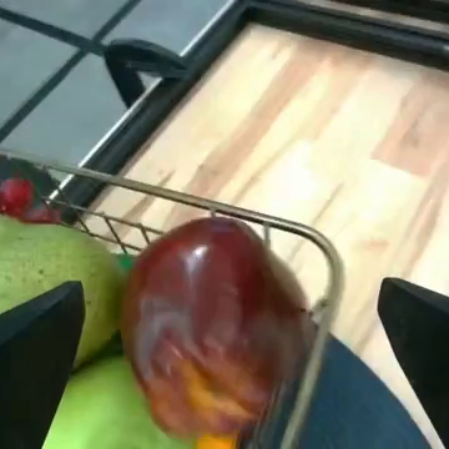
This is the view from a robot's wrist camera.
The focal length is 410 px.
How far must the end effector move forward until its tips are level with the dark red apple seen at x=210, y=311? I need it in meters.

0.022 meters more.

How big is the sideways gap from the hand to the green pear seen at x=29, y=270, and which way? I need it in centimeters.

7.7 centimeters to the left, more or less.

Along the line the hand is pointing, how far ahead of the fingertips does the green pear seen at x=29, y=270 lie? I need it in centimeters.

About 5.0 centimeters, forward only.

